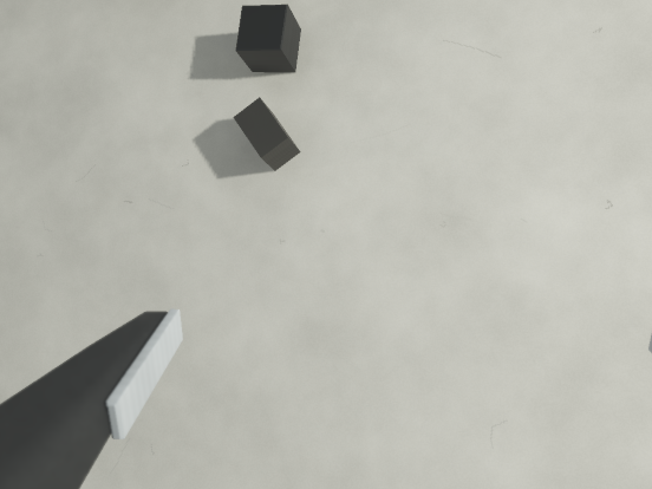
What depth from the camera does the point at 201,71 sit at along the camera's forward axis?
362 mm

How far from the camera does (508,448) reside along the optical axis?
11.02 inches

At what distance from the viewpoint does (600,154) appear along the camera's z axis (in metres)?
0.295

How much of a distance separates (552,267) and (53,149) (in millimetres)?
307

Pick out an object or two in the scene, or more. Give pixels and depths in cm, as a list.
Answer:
- block (266,134): 31.7 cm

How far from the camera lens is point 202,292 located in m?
0.335

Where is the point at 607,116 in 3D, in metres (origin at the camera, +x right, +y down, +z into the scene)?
(0.144, -0.065, 0.297)

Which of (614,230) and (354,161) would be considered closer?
(614,230)

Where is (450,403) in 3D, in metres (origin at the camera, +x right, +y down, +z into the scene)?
(0.062, 0.079, 0.290)

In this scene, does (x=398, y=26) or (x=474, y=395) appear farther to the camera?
(x=398, y=26)

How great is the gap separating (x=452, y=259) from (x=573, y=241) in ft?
0.196

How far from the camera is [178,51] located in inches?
14.50

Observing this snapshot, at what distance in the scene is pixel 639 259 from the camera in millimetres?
281

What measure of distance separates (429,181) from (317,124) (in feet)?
0.239

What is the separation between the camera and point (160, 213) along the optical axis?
1.151 ft

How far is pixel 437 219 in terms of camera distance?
1.014 ft

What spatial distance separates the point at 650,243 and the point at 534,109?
8.9 cm

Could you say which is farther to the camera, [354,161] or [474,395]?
[354,161]
